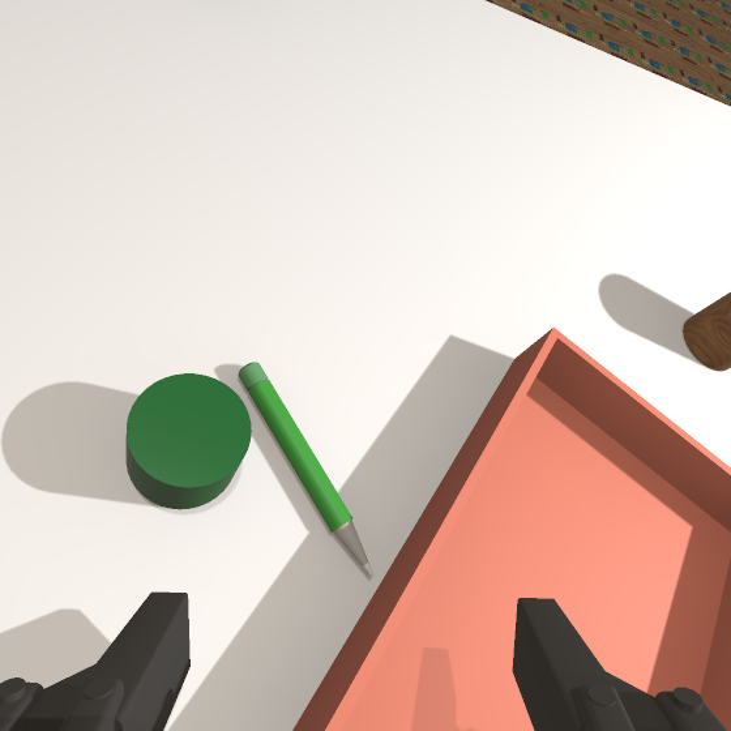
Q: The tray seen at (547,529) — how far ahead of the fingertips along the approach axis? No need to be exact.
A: 10 cm
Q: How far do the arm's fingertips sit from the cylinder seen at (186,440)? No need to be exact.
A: 8 cm
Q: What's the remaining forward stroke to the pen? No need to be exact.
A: 8 cm
